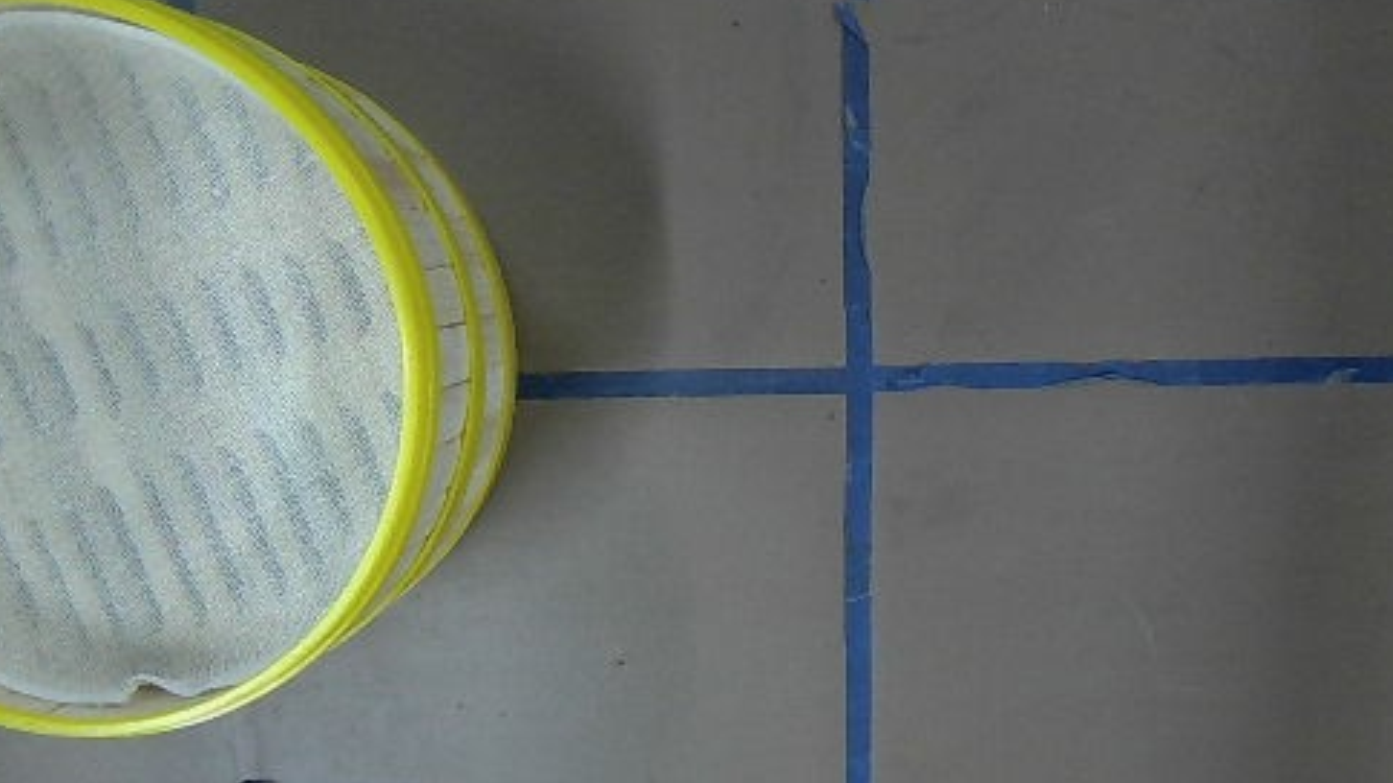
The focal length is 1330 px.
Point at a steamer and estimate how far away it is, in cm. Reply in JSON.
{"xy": [110, 352], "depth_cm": 41.2}
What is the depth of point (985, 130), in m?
0.475
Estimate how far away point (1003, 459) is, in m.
0.498
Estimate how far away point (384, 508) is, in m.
0.396
